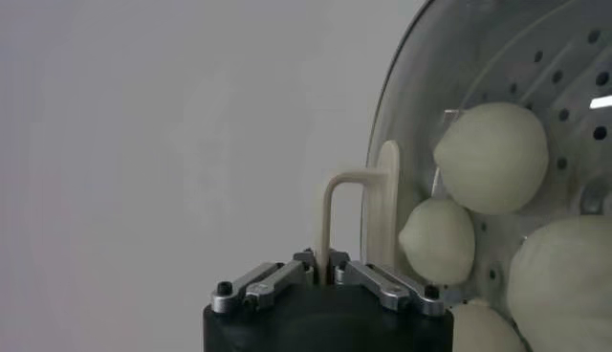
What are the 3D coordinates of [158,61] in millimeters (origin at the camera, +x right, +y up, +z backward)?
(-222, 172, -466)

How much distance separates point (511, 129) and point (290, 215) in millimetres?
341

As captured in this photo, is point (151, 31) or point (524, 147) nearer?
point (524, 147)

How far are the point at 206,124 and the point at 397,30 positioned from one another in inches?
12.64

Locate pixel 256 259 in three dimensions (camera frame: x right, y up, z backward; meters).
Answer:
(-0.079, -0.129, -0.493)

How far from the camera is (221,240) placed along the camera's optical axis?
48.9cm

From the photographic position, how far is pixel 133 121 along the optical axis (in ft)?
1.557

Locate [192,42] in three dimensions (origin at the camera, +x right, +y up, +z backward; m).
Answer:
(-0.171, 0.200, -0.466)

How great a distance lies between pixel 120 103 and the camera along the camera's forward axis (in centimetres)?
47.2

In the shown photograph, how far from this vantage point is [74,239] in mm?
482

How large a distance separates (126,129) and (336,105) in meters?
0.320

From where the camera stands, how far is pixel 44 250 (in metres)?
0.480

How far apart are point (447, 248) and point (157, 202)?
16.23 inches

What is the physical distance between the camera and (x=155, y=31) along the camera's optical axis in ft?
1.503

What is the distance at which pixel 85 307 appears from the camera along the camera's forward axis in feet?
1.602

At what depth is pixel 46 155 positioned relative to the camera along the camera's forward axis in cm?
47.2

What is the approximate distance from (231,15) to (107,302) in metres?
0.480

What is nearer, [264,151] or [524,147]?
[524,147]

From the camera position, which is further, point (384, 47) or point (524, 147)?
point (384, 47)

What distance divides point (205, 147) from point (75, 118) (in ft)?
0.656

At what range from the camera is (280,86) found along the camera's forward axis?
474 millimetres
